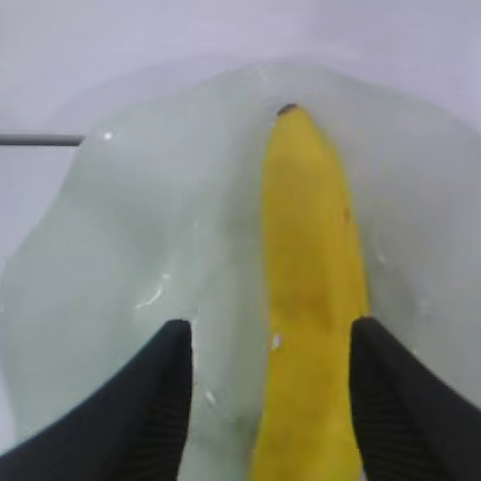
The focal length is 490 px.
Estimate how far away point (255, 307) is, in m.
0.222
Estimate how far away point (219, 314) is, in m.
0.221
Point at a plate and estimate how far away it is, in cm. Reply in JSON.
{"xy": [103, 302], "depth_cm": 22.1}
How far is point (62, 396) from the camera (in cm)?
21.4
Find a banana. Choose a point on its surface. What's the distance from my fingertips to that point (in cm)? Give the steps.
Where the fingertips would meet: pixel (272, 354), depth ≈ 12.0 cm
Banana: pixel (312, 302), depth ≈ 18.6 cm
Forward = object depth - fingertip depth = 18.6 - 12.0 = 6.6 cm
Right of the fingertips ≈ 1.6 cm
Down from the fingertips ≈ -0.2 cm
Straight-line distance = √(forward² + right² + down²) = √(6.6² + 1.6² + (-0.2)²) = 6.8 cm
